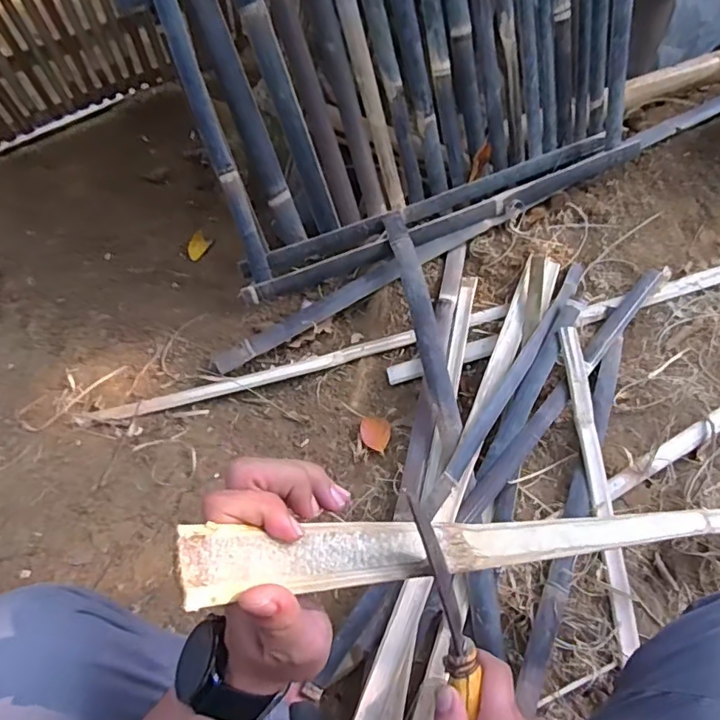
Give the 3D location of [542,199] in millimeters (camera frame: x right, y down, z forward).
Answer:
(398, -337, 1167)

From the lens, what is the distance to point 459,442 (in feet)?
2.727

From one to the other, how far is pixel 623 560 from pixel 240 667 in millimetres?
651

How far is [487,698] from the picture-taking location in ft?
0.904

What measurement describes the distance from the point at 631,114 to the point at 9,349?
1.443 metres

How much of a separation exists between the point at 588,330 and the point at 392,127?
535 millimetres

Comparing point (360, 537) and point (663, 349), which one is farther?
point (663, 349)

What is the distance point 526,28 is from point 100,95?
44.61 inches

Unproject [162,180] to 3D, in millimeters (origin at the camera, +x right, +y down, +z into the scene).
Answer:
(-474, -426, 1469)

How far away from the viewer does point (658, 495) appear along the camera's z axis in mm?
780

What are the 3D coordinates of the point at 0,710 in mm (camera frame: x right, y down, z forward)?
(-217, 215, 327)

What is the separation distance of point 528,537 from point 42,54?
162.1cm

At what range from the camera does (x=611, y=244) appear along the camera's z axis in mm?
1081

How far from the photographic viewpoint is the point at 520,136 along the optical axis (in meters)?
1.165

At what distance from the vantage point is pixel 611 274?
105.1 centimetres

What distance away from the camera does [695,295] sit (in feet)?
3.277

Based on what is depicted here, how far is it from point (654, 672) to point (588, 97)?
3.728ft

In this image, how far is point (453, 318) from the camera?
40.96 inches

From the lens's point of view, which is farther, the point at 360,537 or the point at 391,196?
the point at 391,196

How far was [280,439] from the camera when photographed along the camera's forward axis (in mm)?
988

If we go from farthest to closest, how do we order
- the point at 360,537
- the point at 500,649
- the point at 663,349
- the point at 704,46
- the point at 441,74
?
the point at 704,46 > the point at 441,74 > the point at 663,349 > the point at 500,649 > the point at 360,537

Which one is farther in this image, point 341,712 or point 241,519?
point 341,712

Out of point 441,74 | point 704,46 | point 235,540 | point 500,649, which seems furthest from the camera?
point 704,46
